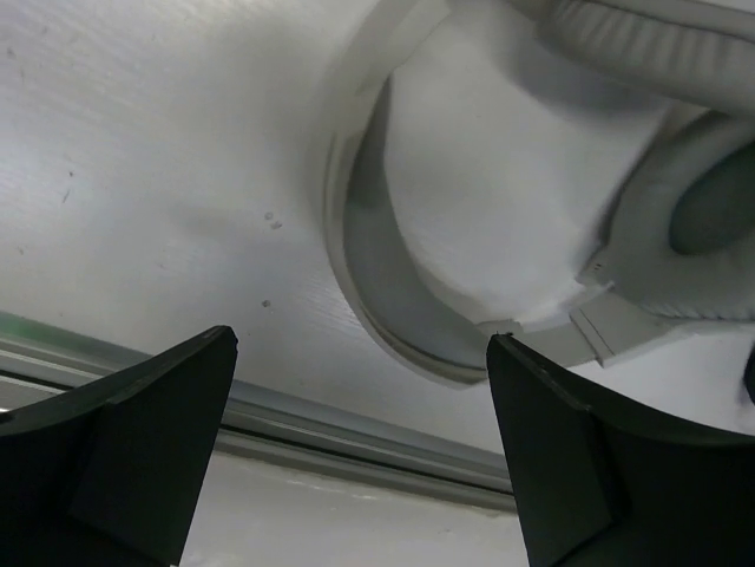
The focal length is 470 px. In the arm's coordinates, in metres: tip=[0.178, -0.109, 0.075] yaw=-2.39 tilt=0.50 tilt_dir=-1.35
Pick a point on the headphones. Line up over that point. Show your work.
Headphones: at (365, 271)
Going straight down, the gripper lands at: (322, 254)
Offset right in the image ≈ 0.019 m
Offset up in the image ≈ -0.010 m
Image right, in the arm's axes = (cos(yaw), sin(yaw)) = (cos(-2.39), sin(-2.39)) = (-0.731, -0.683)
Image up, in the arm's axes = (-sin(yaw), cos(yaw)) = (0.683, -0.731)
Move = offset right * image right + offset up * image up = 0.019 * (-0.731, -0.683) + (-0.010) * (0.683, -0.731) = (-0.021, -0.006) m
New position = tip + move = (0.178, -0.109) + (-0.021, -0.006) = (0.157, -0.115) m
Distance to move = sqrt((-0.021)^2 + (-0.006)^2) = 0.022 m
Lined up before the move (within 0.02 m)? 0.022 >= 0.02, so no
